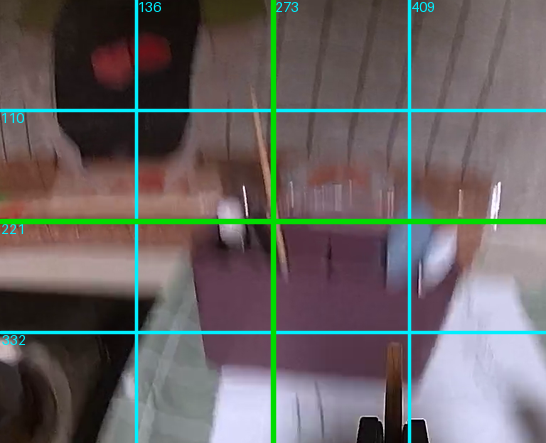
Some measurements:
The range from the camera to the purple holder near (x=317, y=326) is 29.8 cm.
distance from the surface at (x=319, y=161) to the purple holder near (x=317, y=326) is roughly 19.6 cm
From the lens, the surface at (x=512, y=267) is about 45.3 cm away.
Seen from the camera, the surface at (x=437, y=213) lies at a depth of 44.9 cm.
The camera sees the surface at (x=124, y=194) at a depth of 47.4 cm.
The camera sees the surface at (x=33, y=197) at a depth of 48.1 cm.
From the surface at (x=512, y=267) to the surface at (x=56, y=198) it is 54.5 cm.
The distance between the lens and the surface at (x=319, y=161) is 44.1 cm.
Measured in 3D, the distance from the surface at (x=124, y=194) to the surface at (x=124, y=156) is 4.4 cm.
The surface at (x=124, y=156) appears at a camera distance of 45.4 cm.
